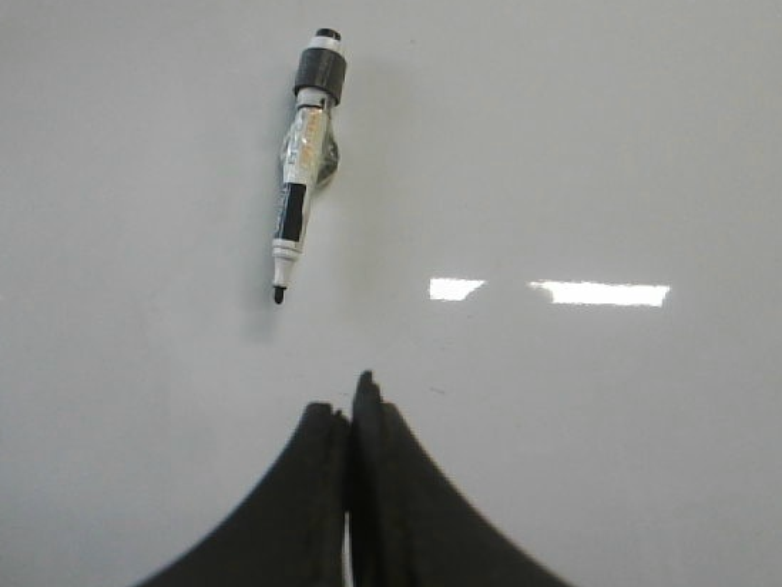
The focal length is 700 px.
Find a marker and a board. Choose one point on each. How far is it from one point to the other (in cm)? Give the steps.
Marker: pixel (304, 160), depth ~ 34.2 cm
Board: pixel (610, 126), depth ~ 36.0 cm
Difference in the image plane ~ 15.7 cm
Depth difference = 36.0 - 34.2 = 1.8 cm
Total distance = sqrt(difference in the image plane**2 + depth difference**2) = sqrt(15.7**2 + 1.8**2) = 15.8 cm
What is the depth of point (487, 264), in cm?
35.7
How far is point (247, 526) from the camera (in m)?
0.081
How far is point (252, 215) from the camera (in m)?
0.367
